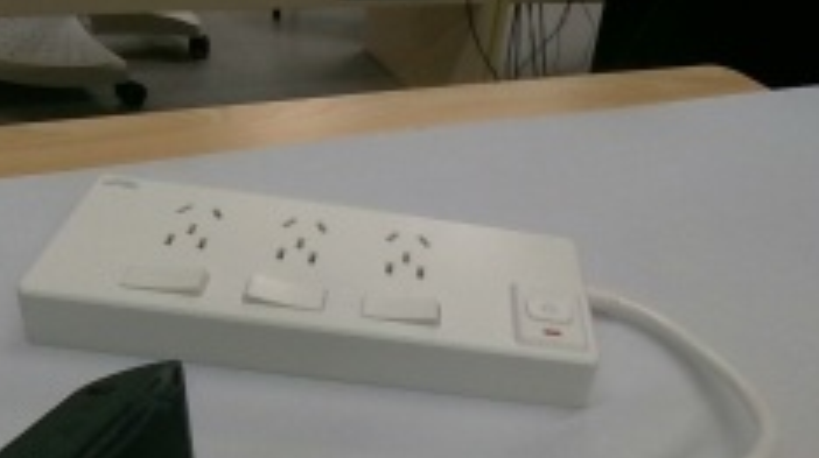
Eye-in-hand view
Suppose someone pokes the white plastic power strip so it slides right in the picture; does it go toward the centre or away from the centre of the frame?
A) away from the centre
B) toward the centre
B) toward the centre
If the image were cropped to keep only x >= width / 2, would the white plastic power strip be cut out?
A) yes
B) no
A) yes
